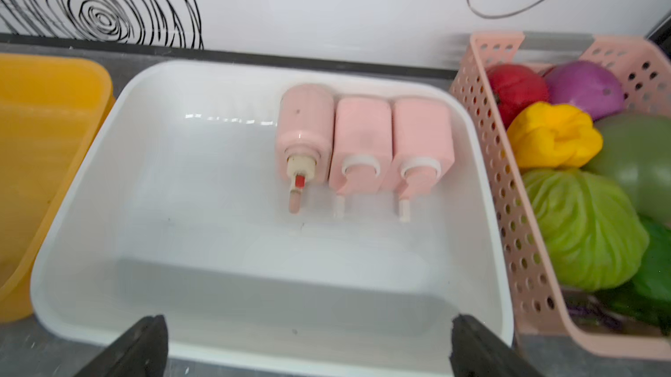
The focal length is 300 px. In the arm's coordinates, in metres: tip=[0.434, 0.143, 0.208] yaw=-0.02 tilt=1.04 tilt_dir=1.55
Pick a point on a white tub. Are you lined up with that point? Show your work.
White tub: pixel (112, 218)
Where the gripper would land if lowered vertically: (310, 351)
Offset right in the image ≈ -0.190 m
Offset up in the image ≈ 0.101 m
Image right, in the arm's axes = (cos(yaw), sin(yaw)) = (cos(-0.02), sin(-0.02)) = (1.000, -0.020)
Image up, in the arm's axes = (-sin(yaw), cos(yaw)) = (0.020, 1.000)
Move = offset right × image right + offset up × image up = -0.190 × (1.000, -0.020) + 0.101 × (0.020, 1.000) = (-0.188, 0.105) m
Target = tip + move = (0.434, 0.143) + (-0.188, 0.105) = (0.246, 0.248) m
Distance to move = √((-0.188)² + 0.105²) = 0.215 m
Lined up (within 0.02 m)? 0.215 ≥ 0.02, so no
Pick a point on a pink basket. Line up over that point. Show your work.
Pink basket: pixel (490, 154)
Where the gripper would land if lowered vertically: (310, 351)
Offset right in the image ≈ 0.176 m
Offset up in the image ≈ 0.156 m
Image right, in the arm's axes = (cos(yaw), sin(yaw)) = (cos(-0.02), sin(-0.02)) = (1.000, -0.020)
Image up, in the arm's axes = (-sin(yaw), cos(yaw)) = (0.020, 1.000)
Move = offset right × image right + offset up × image up = 0.176 × (1.000, -0.020) + 0.156 × (0.020, 1.000) = (0.179, 0.152) m
Target = tip + move = (0.434, 0.143) + (0.179, 0.152) = (0.613, 0.295) m
Distance to move = √(0.179² + 0.152²) = 0.235 m
Lined up already (within 0.02 m)? 0.235 ≥ 0.02, so no
